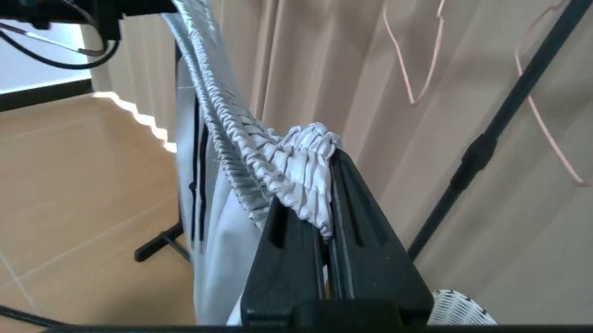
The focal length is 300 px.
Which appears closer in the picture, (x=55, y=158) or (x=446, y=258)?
(x=446, y=258)

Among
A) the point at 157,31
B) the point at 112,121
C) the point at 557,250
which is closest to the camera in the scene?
the point at 557,250

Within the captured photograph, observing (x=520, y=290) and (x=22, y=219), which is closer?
(x=520, y=290)

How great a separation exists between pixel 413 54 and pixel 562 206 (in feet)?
1.593

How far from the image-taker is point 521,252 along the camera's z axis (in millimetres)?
775

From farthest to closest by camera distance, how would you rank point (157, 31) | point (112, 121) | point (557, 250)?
point (112, 121) → point (157, 31) → point (557, 250)

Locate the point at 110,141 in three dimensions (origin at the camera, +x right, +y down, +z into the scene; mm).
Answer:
(-885, -127, 1458)

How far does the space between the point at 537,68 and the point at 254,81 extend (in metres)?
0.755

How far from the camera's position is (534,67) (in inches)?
14.13

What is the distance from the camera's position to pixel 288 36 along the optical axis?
0.810 m

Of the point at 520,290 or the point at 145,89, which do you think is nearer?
the point at 520,290

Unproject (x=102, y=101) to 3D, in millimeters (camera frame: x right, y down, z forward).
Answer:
(-1075, -372, 1692)

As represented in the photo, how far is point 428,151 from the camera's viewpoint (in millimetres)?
775

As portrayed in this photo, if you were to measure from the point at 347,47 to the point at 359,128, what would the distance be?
0.223 metres

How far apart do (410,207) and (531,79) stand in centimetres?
56.5

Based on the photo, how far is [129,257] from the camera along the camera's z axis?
1.037 meters

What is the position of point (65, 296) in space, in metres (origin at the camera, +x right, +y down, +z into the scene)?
(-0.696, 0.395, 0.915)

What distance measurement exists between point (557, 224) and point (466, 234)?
0.198m

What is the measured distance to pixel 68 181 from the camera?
1244mm

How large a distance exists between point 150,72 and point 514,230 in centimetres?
132.0

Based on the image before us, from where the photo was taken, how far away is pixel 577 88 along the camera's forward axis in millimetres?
578

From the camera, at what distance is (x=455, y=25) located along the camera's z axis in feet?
2.041

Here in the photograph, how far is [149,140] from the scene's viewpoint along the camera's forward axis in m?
1.499
